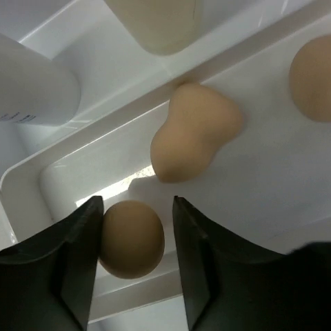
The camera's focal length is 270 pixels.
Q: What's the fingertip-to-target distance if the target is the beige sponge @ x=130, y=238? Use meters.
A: ~0.028 meters
